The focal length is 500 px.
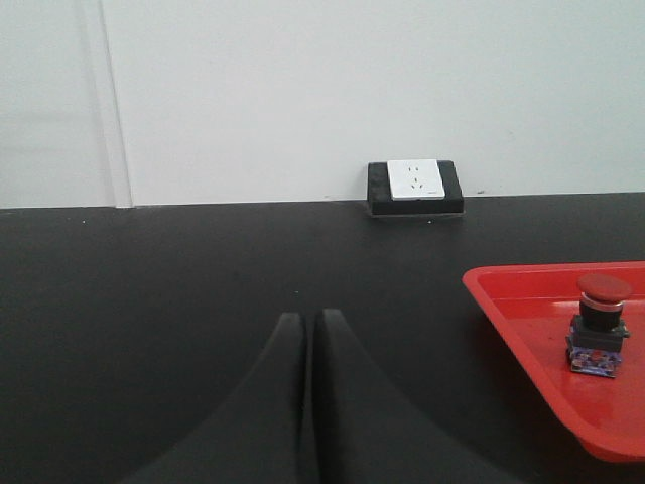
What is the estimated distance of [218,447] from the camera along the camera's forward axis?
66 millimetres

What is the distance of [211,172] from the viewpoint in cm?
87.3

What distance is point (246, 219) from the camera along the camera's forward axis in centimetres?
80.8

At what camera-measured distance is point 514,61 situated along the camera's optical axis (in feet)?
2.669

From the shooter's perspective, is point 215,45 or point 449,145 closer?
point 215,45

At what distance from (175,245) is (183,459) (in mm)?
665

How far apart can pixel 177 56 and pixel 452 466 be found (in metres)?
0.837

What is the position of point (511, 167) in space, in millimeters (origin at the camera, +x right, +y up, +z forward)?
(348, 92, 872)

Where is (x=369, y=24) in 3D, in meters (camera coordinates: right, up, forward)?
(0.092, 0.311, 0.794)

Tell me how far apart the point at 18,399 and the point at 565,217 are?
2.426 feet

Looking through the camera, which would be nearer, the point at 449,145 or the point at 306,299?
the point at 306,299

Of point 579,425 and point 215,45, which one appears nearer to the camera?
point 579,425

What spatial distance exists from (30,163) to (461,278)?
0.733 metres

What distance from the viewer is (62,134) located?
846 millimetres

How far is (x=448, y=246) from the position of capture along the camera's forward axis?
2.218 feet

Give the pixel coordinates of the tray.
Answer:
[514, 323]

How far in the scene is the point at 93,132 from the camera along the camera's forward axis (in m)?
0.846

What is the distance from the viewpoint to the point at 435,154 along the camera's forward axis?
864 millimetres
